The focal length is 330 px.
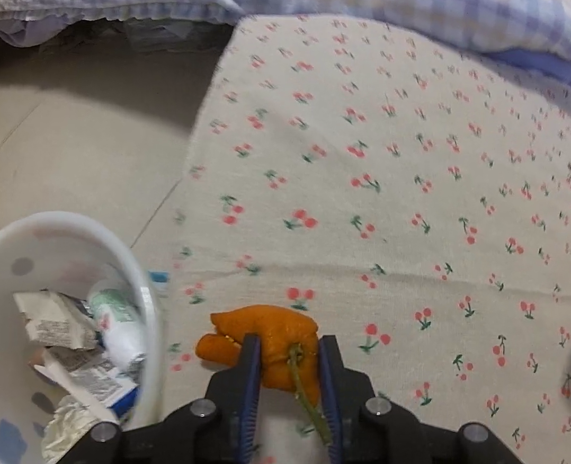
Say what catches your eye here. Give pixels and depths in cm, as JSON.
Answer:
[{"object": "cherry-print bed", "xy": [408, 185], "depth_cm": 20.0}, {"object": "orange fruit peel", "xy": [270, 339], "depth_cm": 11.9}]

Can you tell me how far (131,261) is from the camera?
0.583 feet

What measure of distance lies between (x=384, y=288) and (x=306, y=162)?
93mm

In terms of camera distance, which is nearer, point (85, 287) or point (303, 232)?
point (303, 232)

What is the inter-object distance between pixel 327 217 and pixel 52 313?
21.4 centimetres

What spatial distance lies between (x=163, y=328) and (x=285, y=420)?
0.08 meters

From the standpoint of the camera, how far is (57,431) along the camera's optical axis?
165 mm

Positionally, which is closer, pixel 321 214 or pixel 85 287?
pixel 321 214

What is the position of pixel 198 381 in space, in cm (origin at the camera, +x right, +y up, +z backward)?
(-4.3, -7.2, -14.4)

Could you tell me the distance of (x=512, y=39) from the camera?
26.6 cm

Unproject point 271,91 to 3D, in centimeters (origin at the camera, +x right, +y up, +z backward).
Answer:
(-1.1, 11.1, -24.2)

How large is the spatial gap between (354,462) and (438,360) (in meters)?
0.11

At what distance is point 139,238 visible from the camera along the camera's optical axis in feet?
1.70

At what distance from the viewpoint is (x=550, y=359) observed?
0.15 meters

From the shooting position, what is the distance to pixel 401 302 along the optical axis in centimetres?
16.2

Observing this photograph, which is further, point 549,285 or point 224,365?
point 549,285

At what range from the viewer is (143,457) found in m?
0.06

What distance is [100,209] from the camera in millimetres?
538
